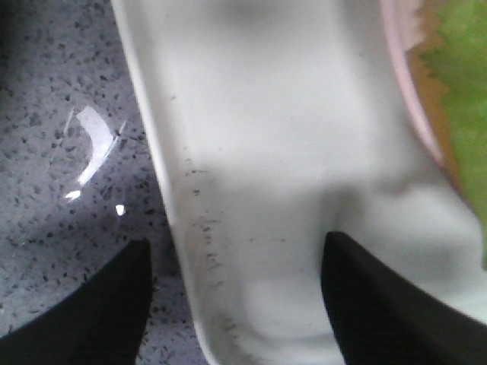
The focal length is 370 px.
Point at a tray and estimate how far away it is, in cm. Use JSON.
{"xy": [251, 137], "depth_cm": 12.5}
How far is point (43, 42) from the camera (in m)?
0.126
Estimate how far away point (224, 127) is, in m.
0.125
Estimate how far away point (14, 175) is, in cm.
13.2
